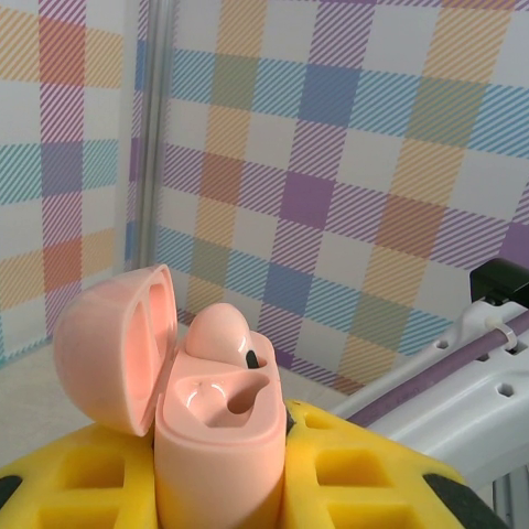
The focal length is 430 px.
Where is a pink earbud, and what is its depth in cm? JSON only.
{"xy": [219, 333], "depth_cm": 8.3}
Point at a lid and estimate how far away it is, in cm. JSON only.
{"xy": [115, 338], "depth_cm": 6.2}
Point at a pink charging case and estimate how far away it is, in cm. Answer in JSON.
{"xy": [127, 374], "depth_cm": 6.8}
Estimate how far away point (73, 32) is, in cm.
66.3
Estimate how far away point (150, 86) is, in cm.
82.8
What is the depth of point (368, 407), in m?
0.19
